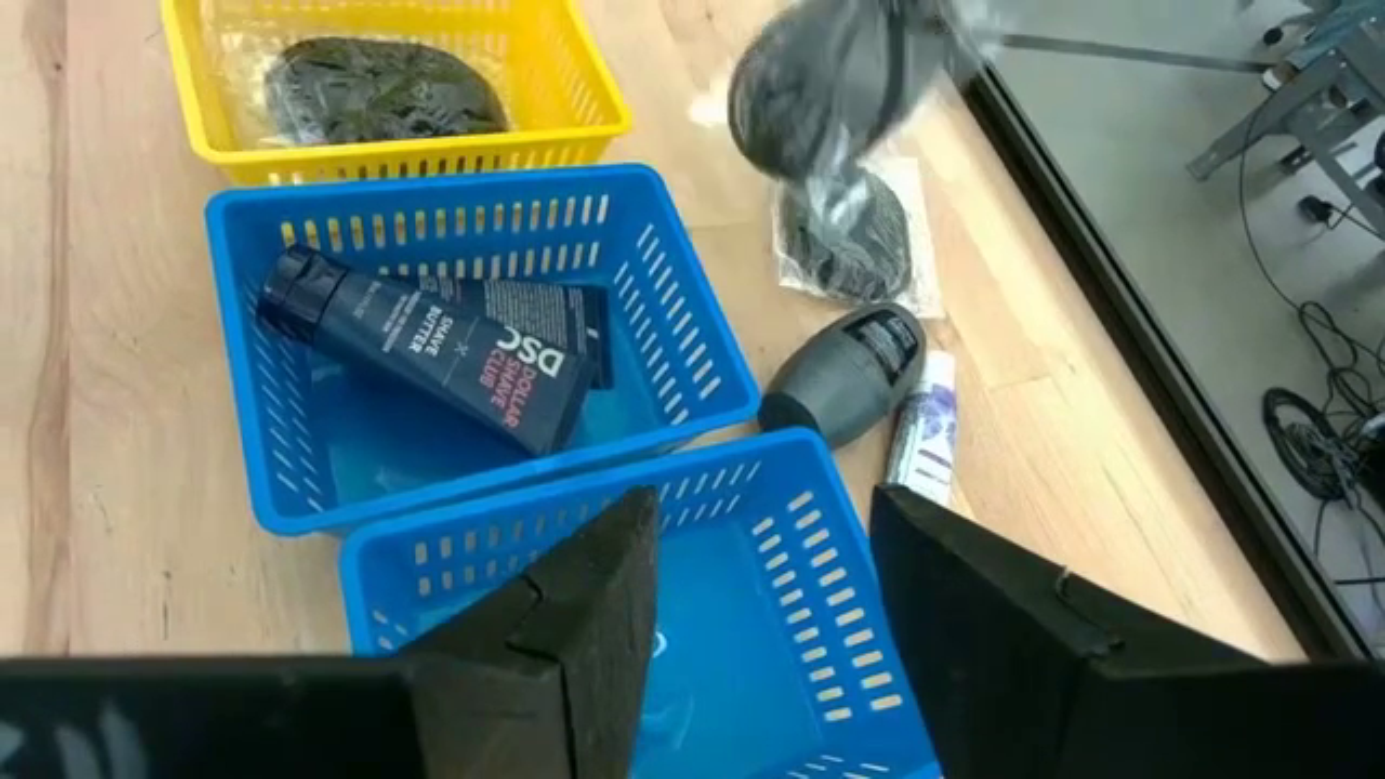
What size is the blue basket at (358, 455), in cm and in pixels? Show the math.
Real span ≈ 15.0 cm
Endpoints: (232, 369), (713, 293)
Apparent span = √((713 − 232)² + (369 − 293)²) = 487 px
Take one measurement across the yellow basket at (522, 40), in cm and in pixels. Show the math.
Real span ≈ 15.0 cm
Endpoints: (180, 91), (617, 91)
Apparent span = 617 − 180 = 437 px
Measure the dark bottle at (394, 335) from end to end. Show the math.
Real span ≈ 10.1 cm
Endpoints: (267, 281), (576, 413)
Apparent span = √((576 − 267)² + (413 − 281)²) = 336 px
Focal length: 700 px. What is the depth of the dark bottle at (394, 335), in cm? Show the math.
Distance from the camera = focal length × real span ÷ apparent span = 700 × 10.1 ÷ 336 = 21.0 cm
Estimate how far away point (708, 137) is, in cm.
38.0
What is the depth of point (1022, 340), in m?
0.387
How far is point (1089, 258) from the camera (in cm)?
41.9
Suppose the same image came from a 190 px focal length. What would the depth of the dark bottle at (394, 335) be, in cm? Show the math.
Distance from the camera = focal length × real span ÷ apparent span = 190 × 10.1 ÷ 336 = 5.7 cm
